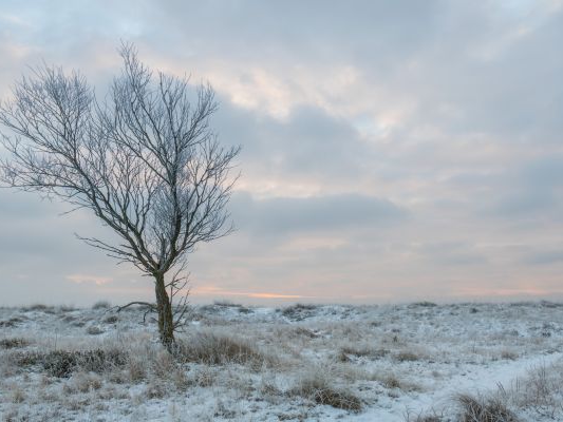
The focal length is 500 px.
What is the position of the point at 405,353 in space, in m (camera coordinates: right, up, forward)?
(3.32, -3.84, 13.20)

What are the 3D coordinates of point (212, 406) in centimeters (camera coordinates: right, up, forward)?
(-101, -289, 734)

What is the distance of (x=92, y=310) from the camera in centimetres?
2605

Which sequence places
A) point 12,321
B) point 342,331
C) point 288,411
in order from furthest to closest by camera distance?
point 12,321 → point 342,331 → point 288,411

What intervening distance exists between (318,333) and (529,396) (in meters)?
12.0

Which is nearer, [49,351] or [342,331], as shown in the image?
[49,351]

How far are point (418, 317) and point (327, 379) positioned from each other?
1848 cm

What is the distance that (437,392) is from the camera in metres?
9.09

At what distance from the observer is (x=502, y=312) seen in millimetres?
25140

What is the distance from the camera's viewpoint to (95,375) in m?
9.31

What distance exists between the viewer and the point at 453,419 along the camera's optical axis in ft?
21.4

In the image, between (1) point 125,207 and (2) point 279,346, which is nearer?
(1) point 125,207

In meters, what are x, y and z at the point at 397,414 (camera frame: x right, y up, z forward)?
(1.77, -3.10, 7.51)

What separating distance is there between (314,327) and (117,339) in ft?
30.5

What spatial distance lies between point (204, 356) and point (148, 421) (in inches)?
142

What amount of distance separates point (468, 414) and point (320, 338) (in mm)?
11221

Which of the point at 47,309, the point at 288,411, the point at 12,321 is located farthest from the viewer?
the point at 47,309

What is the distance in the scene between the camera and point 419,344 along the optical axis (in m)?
16.7

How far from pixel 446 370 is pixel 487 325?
39.8 ft

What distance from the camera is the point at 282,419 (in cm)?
701

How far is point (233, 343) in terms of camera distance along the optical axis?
11.1 metres

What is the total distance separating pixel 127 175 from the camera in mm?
11002
